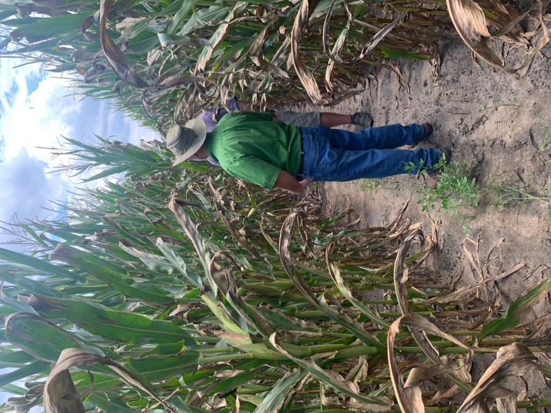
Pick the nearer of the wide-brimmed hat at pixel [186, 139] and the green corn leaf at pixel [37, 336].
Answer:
the green corn leaf
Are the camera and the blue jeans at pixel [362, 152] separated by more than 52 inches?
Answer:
yep
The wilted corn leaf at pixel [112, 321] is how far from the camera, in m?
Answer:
1.593 metres
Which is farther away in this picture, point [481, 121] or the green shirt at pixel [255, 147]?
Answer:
the green shirt at pixel [255, 147]
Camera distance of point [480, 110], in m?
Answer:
2.289 metres
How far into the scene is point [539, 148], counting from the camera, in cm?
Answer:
198.4 centimetres
